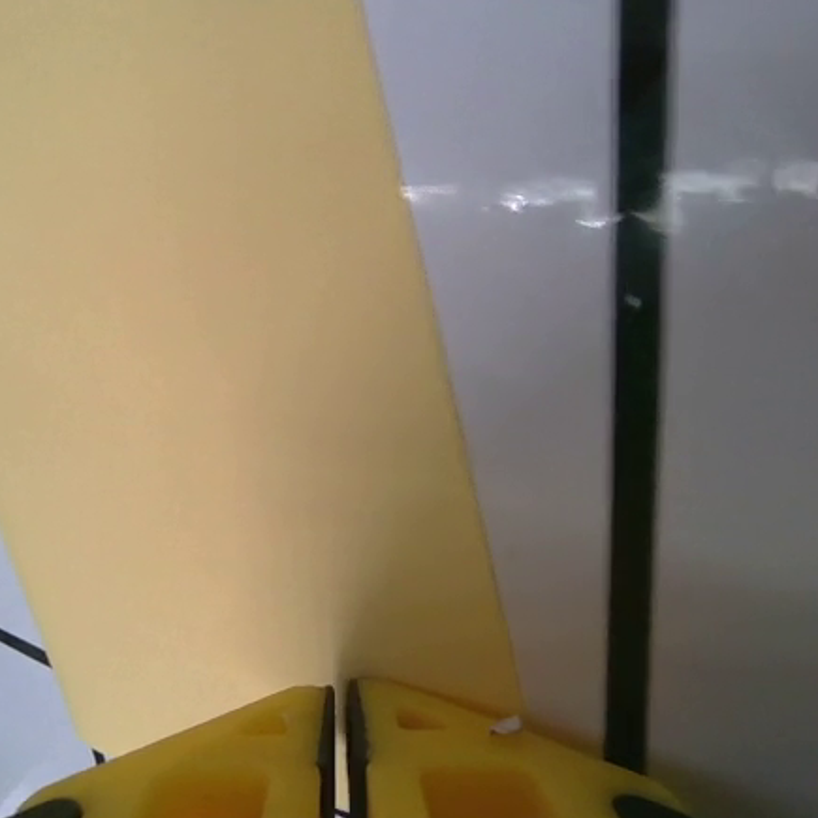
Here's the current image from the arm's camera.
- range to the paper at pixel (158,365) from gripper tips (millimeters): 51
